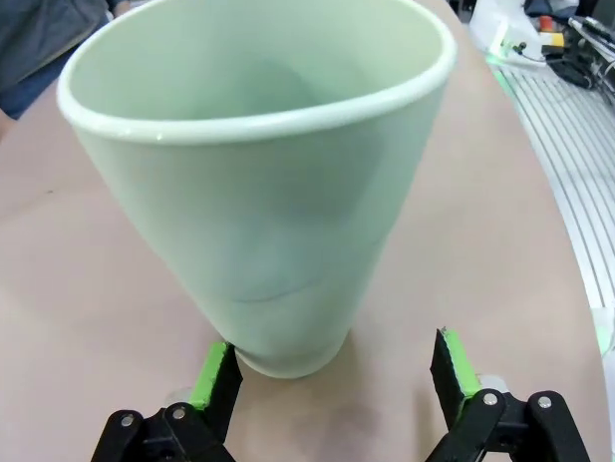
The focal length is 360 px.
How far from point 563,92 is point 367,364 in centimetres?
80.4

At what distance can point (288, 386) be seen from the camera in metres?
0.174

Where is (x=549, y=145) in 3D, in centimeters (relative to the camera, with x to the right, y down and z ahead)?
(41.0, -14.7, 50.5)

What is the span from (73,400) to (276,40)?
0.209 m

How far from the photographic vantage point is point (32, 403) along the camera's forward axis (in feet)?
0.508

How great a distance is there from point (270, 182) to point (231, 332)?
0.269ft

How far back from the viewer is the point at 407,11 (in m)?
0.081

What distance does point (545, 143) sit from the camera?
507 millimetres

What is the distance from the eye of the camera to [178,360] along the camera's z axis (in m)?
0.180

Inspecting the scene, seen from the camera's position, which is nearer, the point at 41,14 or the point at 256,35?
the point at 256,35

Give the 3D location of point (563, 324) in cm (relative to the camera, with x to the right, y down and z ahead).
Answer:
(16.7, 6.0, 18.8)

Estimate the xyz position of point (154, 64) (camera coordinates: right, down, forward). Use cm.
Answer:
(-4.6, -5.0, 9.4)

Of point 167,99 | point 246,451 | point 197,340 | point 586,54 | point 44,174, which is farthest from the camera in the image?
point 586,54

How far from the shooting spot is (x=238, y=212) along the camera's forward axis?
6.5 cm

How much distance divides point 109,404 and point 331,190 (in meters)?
0.181

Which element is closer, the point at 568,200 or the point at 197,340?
the point at 197,340

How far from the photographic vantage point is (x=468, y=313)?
0.197 m

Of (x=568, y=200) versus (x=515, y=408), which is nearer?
(x=515, y=408)

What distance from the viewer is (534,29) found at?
0.638 meters

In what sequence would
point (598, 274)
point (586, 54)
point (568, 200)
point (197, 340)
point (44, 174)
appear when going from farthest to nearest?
1. point (586, 54)
2. point (568, 200)
3. point (598, 274)
4. point (44, 174)
5. point (197, 340)

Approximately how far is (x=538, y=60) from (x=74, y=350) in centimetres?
95.7

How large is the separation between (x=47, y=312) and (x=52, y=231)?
0.072 m

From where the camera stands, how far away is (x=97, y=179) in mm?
266
